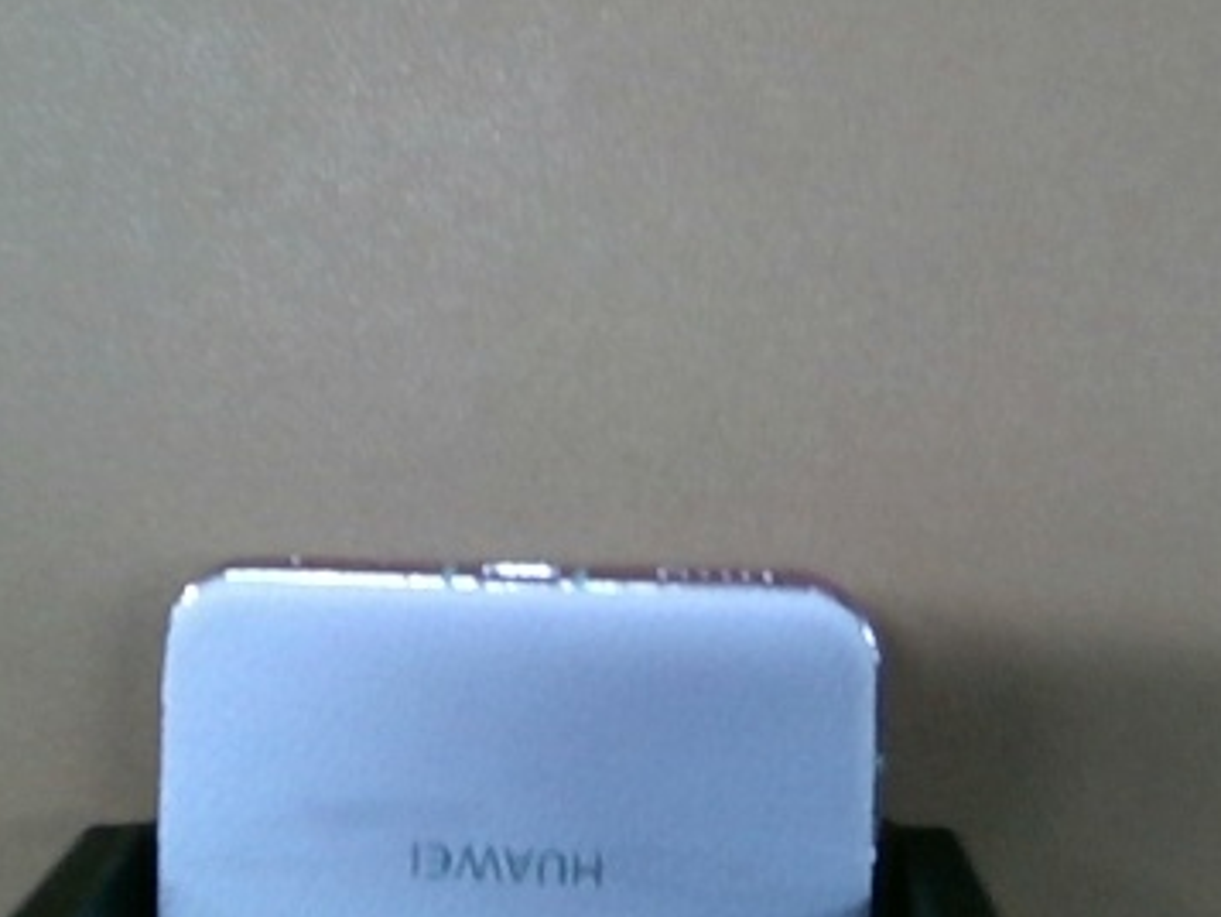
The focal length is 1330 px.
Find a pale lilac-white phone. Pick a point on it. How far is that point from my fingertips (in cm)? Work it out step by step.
Where the fingertips would meet: pixel (522, 865), depth ~ 16.4 cm
Pale lilac-white phone: pixel (521, 829), depth ~ 12.9 cm
Forward = object depth - fingertip depth = 12.9 - 16.4 = -3.5 cm
Right of the fingertips ~ 0.2 cm
Down from the fingertips ~ -1.7 cm
Straight-line distance = sqrt(forward**2 + right**2 + down**2) = sqrt((-3.5)**2 + 0.2**2 + (-1.7)**2) = 3.9 cm
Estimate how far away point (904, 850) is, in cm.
14.2
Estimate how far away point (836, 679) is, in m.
0.13
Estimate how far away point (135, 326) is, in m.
0.15
